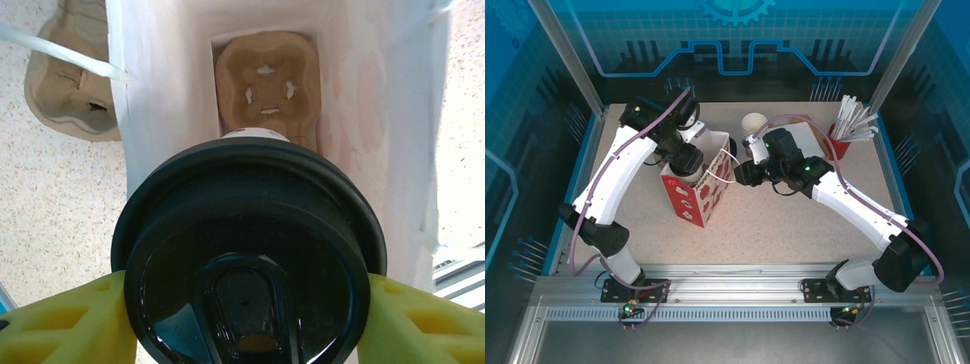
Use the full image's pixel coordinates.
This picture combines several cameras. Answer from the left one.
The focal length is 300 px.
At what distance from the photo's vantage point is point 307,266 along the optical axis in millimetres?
82

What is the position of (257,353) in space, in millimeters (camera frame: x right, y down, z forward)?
(5, 54, 92)

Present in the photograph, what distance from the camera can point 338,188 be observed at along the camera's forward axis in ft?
0.29

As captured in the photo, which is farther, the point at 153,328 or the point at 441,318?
the point at 153,328

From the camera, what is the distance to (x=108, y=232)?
39.6 centimetres

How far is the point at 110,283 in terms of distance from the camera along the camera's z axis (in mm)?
82

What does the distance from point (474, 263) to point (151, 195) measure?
1.402 ft

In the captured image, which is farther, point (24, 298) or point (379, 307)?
point (24, 298)

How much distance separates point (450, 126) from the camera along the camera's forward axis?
13.42 inches

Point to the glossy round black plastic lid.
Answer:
(250,227)

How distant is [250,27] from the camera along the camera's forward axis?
0.928 ft

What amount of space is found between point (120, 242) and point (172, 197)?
1.00 inches

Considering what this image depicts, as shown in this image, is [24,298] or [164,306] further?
[24,298]

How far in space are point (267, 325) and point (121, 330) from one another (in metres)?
0.04

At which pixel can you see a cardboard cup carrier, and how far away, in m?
(267,83), 0.343 m

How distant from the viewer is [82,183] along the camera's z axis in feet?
1.27

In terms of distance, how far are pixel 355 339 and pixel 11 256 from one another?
490 millimetres

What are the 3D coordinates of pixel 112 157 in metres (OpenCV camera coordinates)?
(-0.168, -0.031, 0.378)

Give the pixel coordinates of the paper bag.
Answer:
(364, 114)

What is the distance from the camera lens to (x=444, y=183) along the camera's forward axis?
35.1cm
